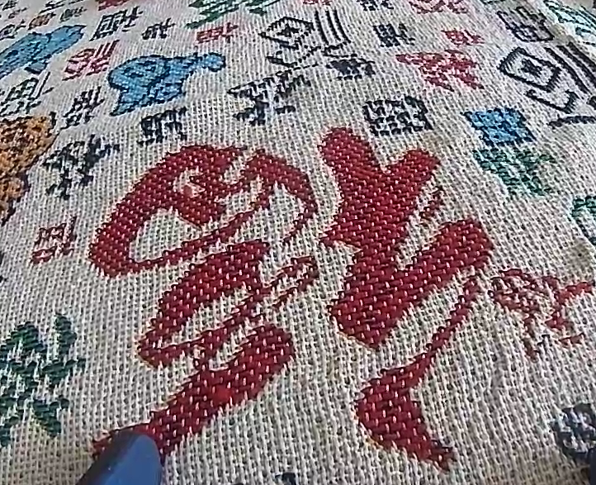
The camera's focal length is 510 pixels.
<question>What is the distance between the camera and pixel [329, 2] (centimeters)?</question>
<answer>Pixel [329, 2] sits about 26.0 centimeters away.</answer>
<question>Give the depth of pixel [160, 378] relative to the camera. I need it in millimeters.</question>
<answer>Pixel [160, 378] sits about 125 millimeters away.</answer>
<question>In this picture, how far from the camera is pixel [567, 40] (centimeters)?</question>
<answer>Close to 21.4 centimeters.</answer>
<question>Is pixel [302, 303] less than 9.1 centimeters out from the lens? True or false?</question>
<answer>False</answer>
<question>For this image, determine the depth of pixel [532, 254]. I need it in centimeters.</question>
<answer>The camera is 13.5 centimeters from pixel [532, 254].</answer>
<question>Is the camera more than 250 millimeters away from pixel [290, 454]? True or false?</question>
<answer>False</answer>
